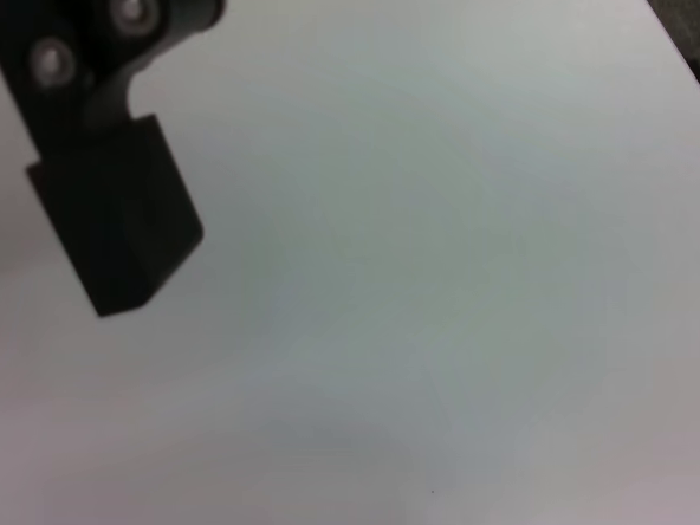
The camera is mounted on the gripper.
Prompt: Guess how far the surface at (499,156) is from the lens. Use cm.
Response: Close to 21.9 cm.

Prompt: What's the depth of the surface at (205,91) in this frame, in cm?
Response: The surface at (205,91) sits about 22.6 cm away.

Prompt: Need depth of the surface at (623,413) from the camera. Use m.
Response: The camera is 0.198 m from the surface at (623,413).

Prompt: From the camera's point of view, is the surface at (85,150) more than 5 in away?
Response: no

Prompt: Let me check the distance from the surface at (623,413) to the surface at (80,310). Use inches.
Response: My estimate is 6.1 in.

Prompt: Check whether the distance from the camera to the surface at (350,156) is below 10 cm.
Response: no

